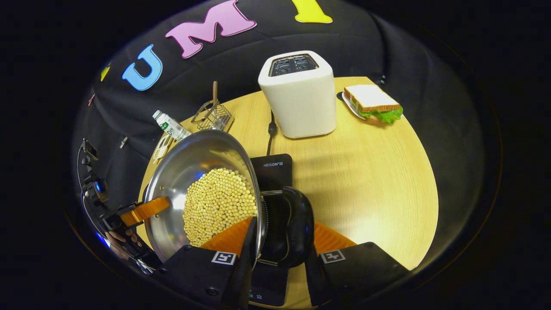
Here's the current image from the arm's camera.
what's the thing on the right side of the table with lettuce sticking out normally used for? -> it's a sandwich, so it's normally for eating.
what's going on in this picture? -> a wide-angle view of a wooden table with a metal bowl of small pale yellow beans or balls, a white box-shaped device and a sandwich, with colorful letters on the dark backdrop behind it.
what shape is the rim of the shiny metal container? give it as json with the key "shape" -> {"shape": "round"}
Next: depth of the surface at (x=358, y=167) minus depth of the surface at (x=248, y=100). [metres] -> -0.264 m
